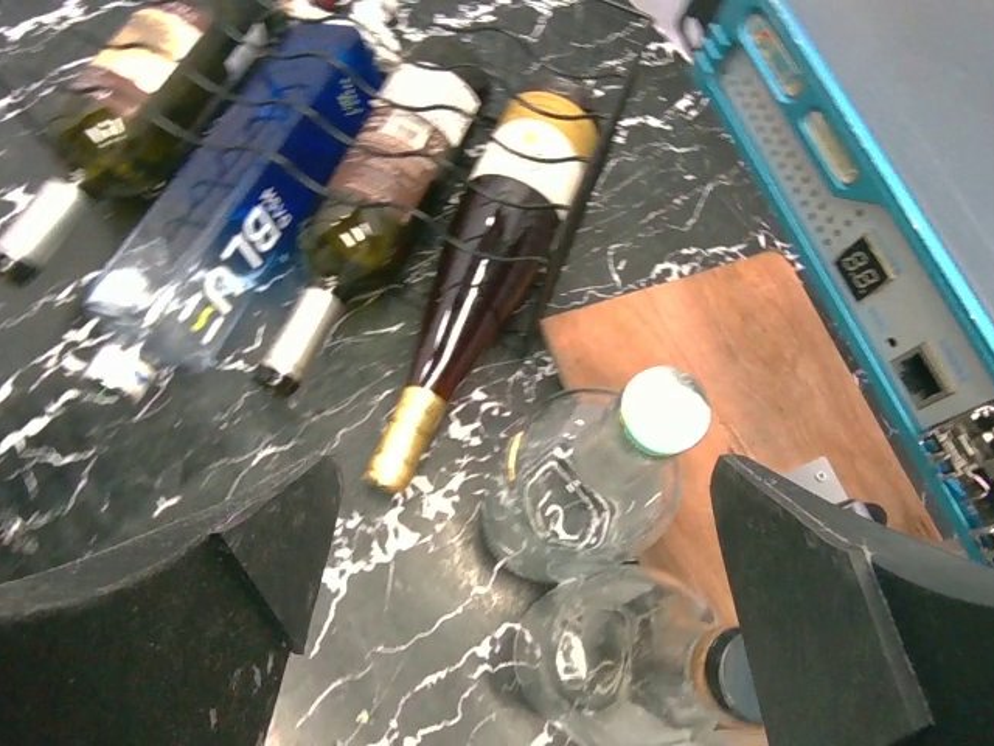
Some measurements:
A puck slides from the blue bottle near [205, 249] horizontally toward the right border of the image. Will it go over the image's central vertical line?
yes

If a laser pointer held at the blue bottle near [205, 249] put its dot on the wine bottle near [530, 170], in which direction across the image was it shining, right or left?
right

